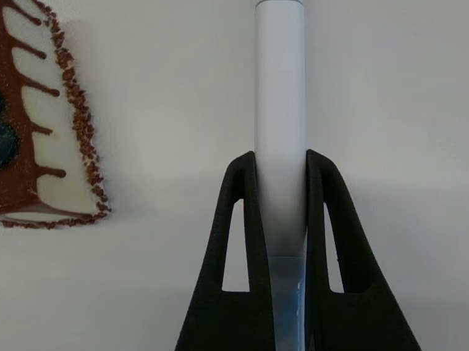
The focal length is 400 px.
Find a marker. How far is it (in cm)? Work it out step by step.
Location: (279, 82)
Endpoints: (256, 159), (305, 159)
Span in pixels = 305 − 256 = 49 px
Actual span ≈ 1.7 cm
Depth = focal length × actual span ÷ span in pixels = 400 × 1.7 ÷ 49 = 13.9 cm
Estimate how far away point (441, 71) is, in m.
0.167
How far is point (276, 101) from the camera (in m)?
0.138
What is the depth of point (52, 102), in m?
0.168
